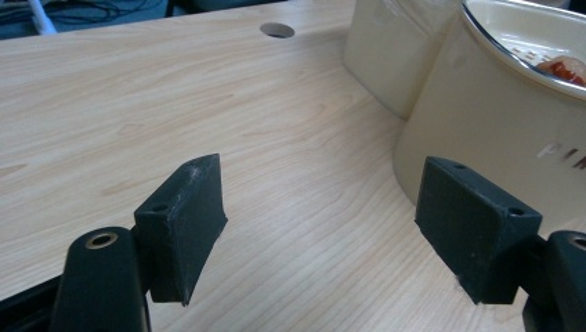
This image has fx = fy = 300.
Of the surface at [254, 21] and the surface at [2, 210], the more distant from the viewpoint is the surface at [254, 21].
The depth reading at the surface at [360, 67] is 35.5cm.
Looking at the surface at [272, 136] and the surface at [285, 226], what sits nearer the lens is the surface at [285, 226].
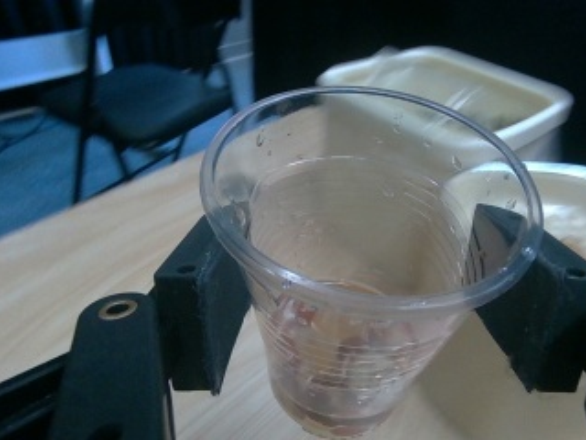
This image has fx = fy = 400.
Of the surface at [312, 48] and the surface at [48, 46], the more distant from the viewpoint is the surface at [48, 46].
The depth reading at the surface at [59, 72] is 172.6cm.
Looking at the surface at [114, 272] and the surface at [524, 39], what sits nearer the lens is the surface at [114, 272].
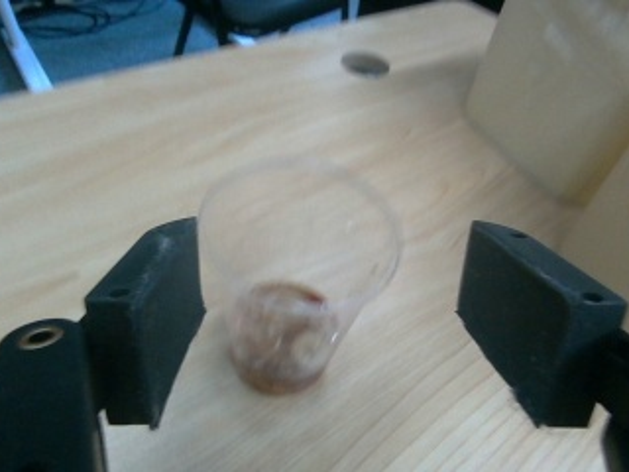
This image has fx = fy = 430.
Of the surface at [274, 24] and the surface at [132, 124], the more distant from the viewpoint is the surface at [274, 24].
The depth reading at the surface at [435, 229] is 29.1cm.
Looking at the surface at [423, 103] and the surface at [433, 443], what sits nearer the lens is the surface at [433, 443].
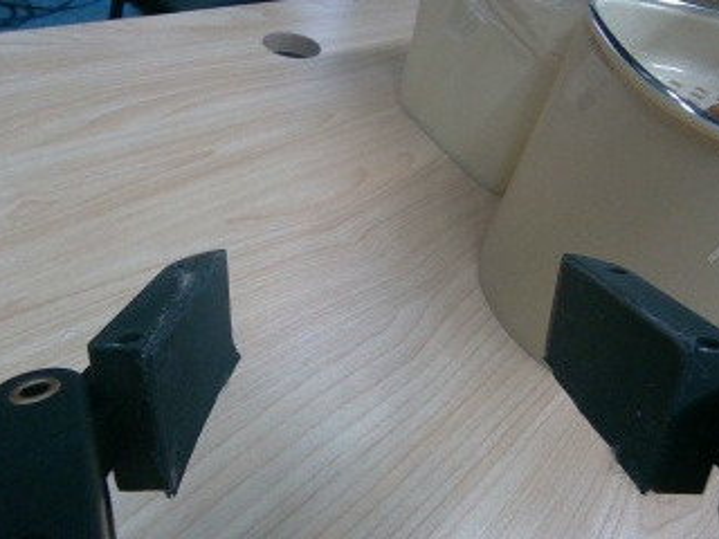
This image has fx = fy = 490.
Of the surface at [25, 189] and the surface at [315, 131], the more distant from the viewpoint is the surface at [315, 131].
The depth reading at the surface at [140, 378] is 6.7cm.
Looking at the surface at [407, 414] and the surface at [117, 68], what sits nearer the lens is the surface at [407, 414].
